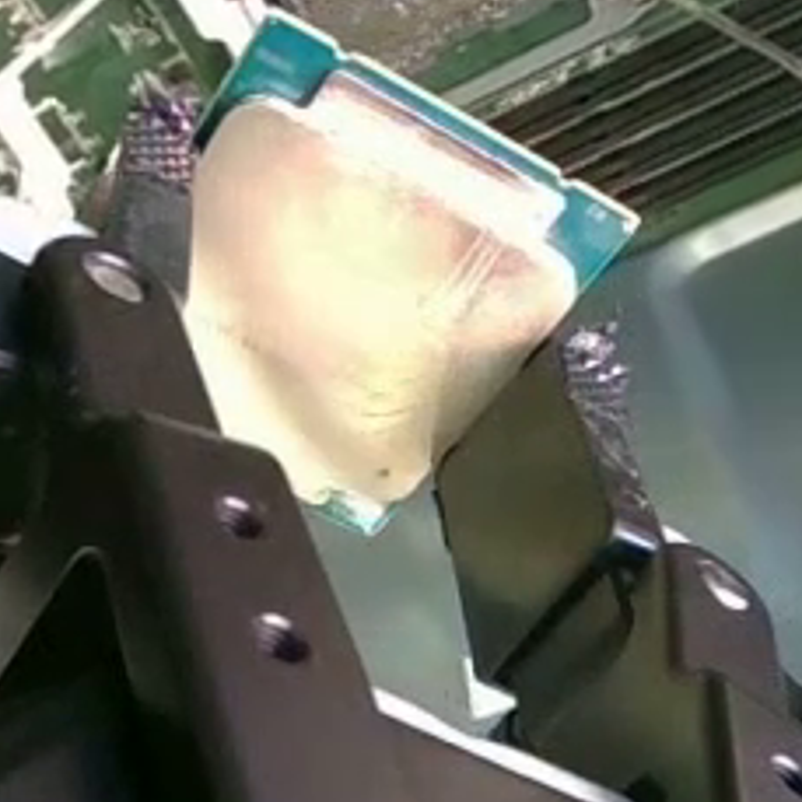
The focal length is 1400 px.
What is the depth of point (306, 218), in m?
0.138
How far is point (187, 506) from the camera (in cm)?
8.4
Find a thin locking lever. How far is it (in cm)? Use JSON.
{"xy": [793, 71], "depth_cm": 29.6}
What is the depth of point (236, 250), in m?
0.140
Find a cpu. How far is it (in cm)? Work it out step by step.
Position in the image: (372, 302)
Edge pixels: (190, 193), (508, 379)
Apparent size = sqrt((508 - 190)^2 + (379 - 193)^2) = 368 px
Physical size ≈ 3.7 cm
Distance from the camera = focal length * physical size / apparent size = 1400 * 3.7 / 368 = 14.1 cm
